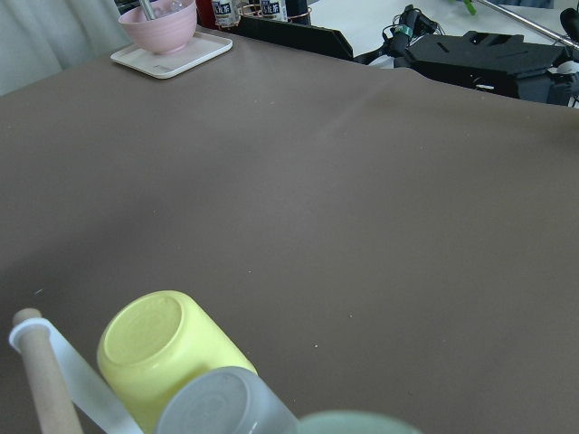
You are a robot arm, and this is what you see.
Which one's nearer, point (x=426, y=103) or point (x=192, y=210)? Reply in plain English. Point (x=192, y=210) is nearer the lens.
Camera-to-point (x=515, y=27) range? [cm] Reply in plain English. Close to 105.6 cm.
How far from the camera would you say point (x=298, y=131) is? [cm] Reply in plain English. The depth is 66.8 cm.
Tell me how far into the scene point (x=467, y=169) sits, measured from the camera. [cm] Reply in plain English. 52.5 cm or so.
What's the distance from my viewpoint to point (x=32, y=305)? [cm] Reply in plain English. That's 48.0 cm.
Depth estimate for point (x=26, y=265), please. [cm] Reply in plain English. About 53.7 cm from the camera.
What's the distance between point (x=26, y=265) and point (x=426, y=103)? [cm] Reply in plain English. The distance is about 61.9 cm.
